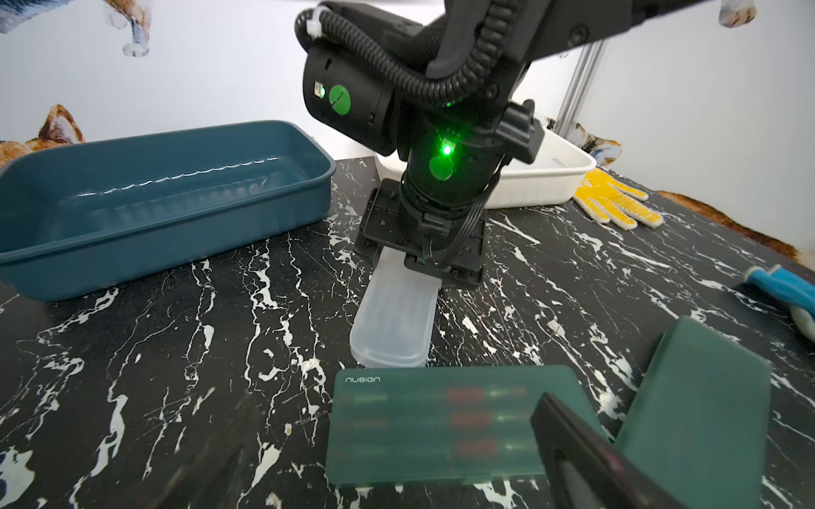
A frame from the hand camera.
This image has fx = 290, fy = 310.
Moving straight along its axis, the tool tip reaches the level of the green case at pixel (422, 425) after 6.7 cm.
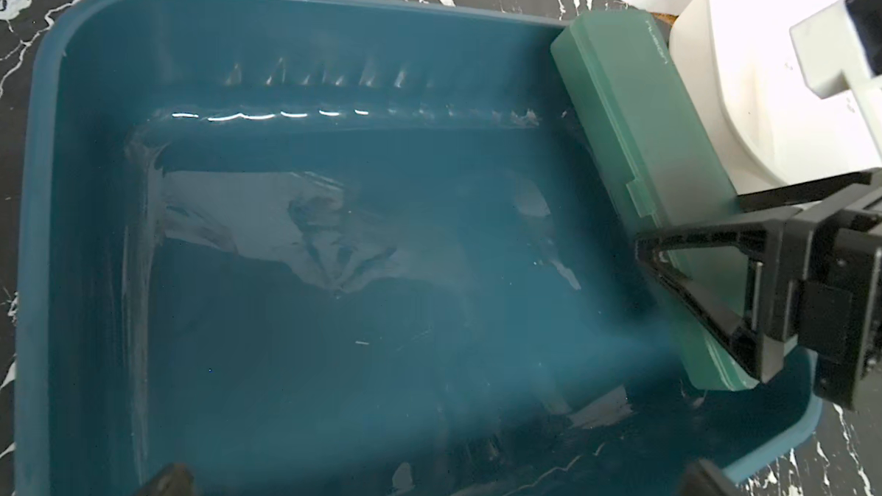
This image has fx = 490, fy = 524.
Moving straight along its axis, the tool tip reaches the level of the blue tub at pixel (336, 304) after 14.2 cm.
